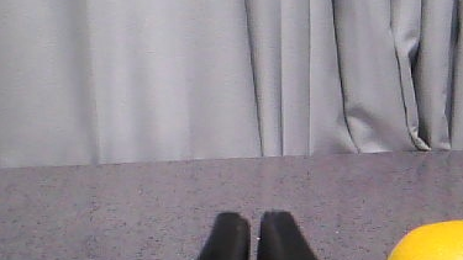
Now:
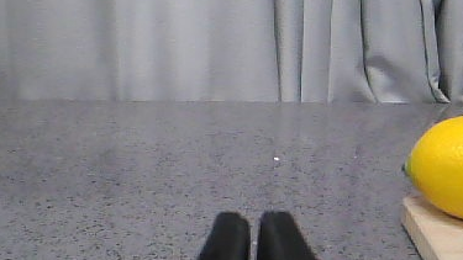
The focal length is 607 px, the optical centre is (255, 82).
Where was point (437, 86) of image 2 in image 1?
[417, 135]
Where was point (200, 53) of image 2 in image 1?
[180, 113]
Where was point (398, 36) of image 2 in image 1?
[376, 88]
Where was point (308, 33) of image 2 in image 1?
[286, 89]
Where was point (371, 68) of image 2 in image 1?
[351, 118]
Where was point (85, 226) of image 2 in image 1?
out of view
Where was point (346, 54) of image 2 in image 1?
[325, 108]
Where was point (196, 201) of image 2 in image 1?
out of view
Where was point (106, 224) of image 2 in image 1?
out of view
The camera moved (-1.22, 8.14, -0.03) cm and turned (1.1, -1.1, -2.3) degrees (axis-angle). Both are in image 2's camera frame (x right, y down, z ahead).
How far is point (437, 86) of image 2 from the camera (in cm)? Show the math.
Same point in image 1: (417, 135)
Lens distortion: small
Corrected for the turn = (417, 135) rotated by (-1.1, 1.1, 2.3) degrees = (427, 154)
Disparity in y = 154 - 86 = 68 px
Pixels from centre = 154 - 82 = 72 px
Depth = (focal length * move down - pixels from centre * move ahead) / disparity = (607 * 8.14 - 72 * (-0.03)) / 68 = (4940.98 - (-2.16)) / 68 = 4943.14 / 68 = 72.7 cm
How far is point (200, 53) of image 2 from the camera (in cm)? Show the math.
Same point in image 1: (180, 113)
Lens distortion: small
Corrected for the turn = (180, 113) rotated by (-1.1, 1.1, 2.3) degrees = (190, 122)
Disparity in y = 122 - 53 = 69 px
Pixels from centre = 122 - 82 = 40 px
Depth = (focal length * move down - pixels from centre * move ahead) / disparity = (607 * 8.14 - 40 * (-0.03)) / 69 = (4940.98 - (-1.2)) / 69 = 4942.18 / 69 = 71.6 cm
